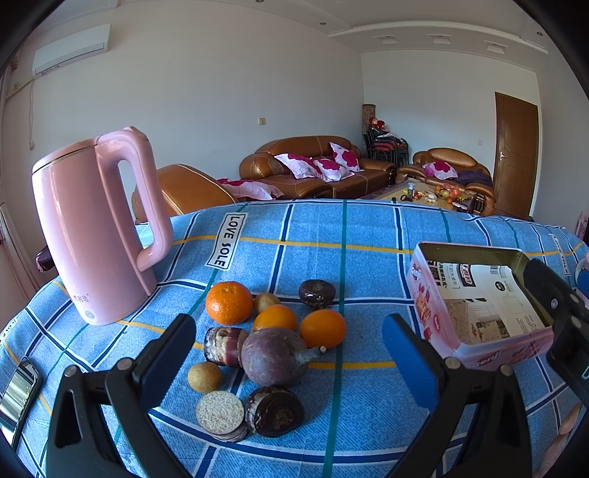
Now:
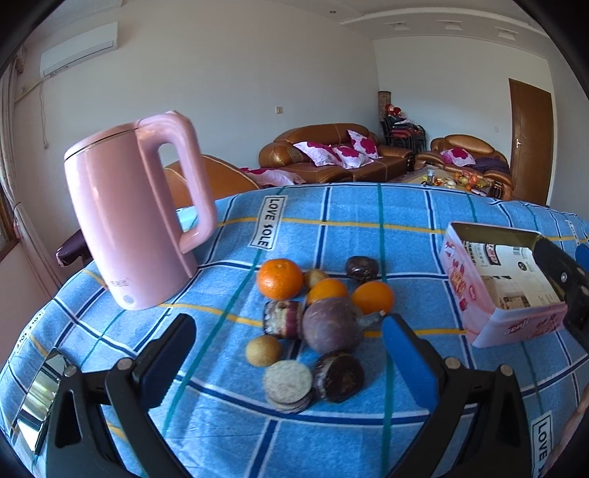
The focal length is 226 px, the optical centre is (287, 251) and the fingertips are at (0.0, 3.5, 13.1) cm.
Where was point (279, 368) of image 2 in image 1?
[213, 398]
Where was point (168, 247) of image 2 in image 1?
[125, 264]
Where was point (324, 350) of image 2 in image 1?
[260, 383]
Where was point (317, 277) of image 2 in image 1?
[267, 302]
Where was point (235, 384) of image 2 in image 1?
[178, 407]
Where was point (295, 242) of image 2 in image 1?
[251, 263]
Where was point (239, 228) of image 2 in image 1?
[198, 246]
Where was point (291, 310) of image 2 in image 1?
[232, 338]
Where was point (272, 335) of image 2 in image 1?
[214, 362]
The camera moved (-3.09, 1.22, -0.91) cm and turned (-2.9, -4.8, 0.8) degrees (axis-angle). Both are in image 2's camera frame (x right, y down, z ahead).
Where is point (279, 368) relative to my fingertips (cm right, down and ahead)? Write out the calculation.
Match in image 1: (213, 398)
Lens distortion: too large to triangulate
Estimated depth ≈ 13.4 cm
Right of the camera ≈ -0.6 cm
Down from the camera ≈ 7.7 cm
From the fingertips = (right, down, depth) − fingertips = (-0.6, 7.7, 13.4) − (0.0, 3.5, 13.1) = (-0.6, 4.2, 0.3) cm
Between the fingers? no
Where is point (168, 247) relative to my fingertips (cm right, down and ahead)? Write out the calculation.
Match in image 1: (125, 264)
Lens distortion: too large to triangulate
Estimated depth ≈ 24.3 cm
Right of the camera ≈ -14.3 cm
Down from the camera ≈ -0.5 cm
From the fingertips = (right, down, depth) − fingertips = (-14.3, -0.5, 24.3) − (0.0, 3.5, 13.1) = (-14.3, -4.0, 11.2) cm
Between the fingers? no
